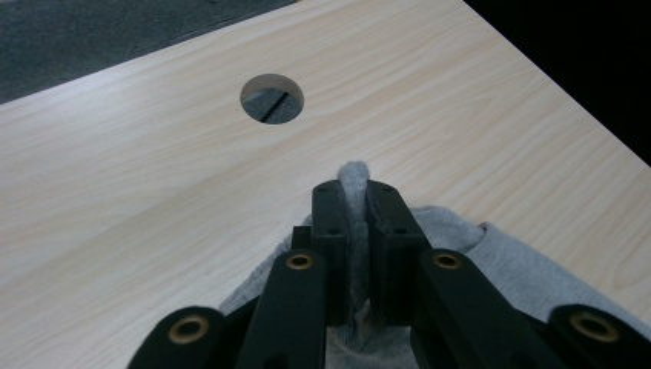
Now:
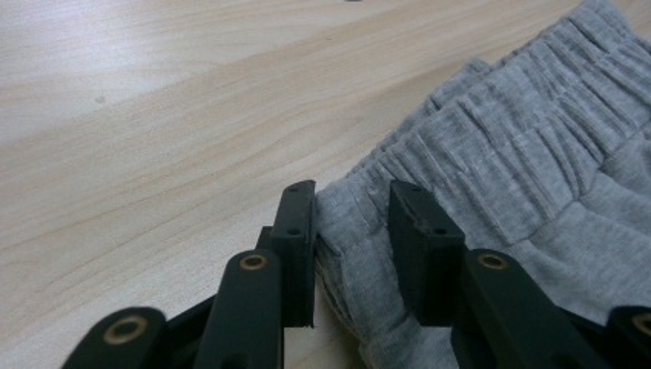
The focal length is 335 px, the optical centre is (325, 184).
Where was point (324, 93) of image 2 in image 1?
[256, 202]
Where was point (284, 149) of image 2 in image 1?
[228, 249]
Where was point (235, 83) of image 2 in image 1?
[194, 201]
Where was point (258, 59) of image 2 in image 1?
[210, 180]
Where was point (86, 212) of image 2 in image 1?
[99, 306]
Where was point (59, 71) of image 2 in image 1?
[72, 205]
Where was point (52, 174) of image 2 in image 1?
[75, 282]
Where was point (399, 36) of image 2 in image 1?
[312, 149]
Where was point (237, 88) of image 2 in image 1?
[195, 205]
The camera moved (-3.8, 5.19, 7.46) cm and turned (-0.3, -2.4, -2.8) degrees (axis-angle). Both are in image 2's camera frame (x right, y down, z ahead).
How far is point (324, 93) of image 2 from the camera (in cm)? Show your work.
Match in image 1: (256, 202)
Lens distortion: small
Corrected for the turn = (256, 202) rotated by (0.3, 2.4, 2.8) degrees = (270, 197)
Shift in y = 197 − 93 = 104 px
Pixels from centre = 197 − 184 = 13 px
Depth = (focal length × move down − pixels from centre × move ahead) ÷ shift = (335 × 5.19 − 13 × 7.46) ÷ 104 = (1738.65 − 96.98) ÷ 104 = 1641.67 ÷ 104 = 15.8 cm
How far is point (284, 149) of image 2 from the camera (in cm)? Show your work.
Match in image 1: (228, 249)
Lens distortion: small
Corrected for the turn = (228, 249) rotated by (0.3, 2.4, 2.8) degrees = (240, 242)
Shift in y = 242 − 149 = 93 px
Pixels from centre = 242 − 184 = 58 px
Depth = (focal length × move down − pixels from centre × move ahead) ÷ shift = (335 × 5.19 − 58 × 7.46) ÷ 93 = (1738.65 − 432.68) ÷ 93 = 1305.97 ÷ 93 = 14.0 cm
